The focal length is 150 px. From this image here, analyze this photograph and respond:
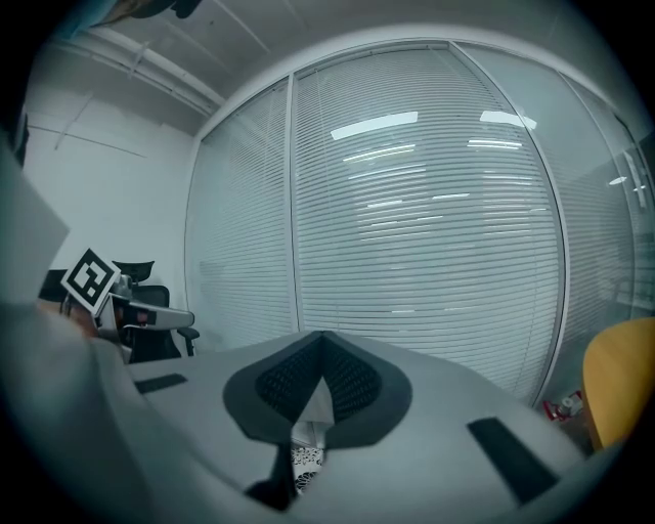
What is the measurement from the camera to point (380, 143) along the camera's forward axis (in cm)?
48.8

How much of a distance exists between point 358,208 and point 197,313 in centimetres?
132.3

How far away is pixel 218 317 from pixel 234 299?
0.791 ft

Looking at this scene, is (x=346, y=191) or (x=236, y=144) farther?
(x=236, y=144)

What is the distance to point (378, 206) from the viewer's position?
0.497m

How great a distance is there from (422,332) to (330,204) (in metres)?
0.551

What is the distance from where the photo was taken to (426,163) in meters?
0.431

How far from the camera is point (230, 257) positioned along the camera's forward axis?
762mm

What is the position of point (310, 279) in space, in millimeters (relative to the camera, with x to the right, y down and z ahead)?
(-68, 77, 587)

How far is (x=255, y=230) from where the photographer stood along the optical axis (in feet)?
2.287

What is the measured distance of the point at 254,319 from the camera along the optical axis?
27.35 inches

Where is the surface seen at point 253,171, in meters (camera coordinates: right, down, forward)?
(-0.403, -0.477, 0.718)

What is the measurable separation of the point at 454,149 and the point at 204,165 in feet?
5.380

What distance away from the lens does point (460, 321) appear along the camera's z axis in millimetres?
383

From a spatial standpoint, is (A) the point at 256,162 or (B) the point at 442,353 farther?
(A) the point at 256,162

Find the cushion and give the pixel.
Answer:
[304,462]

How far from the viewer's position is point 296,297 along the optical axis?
609 mm
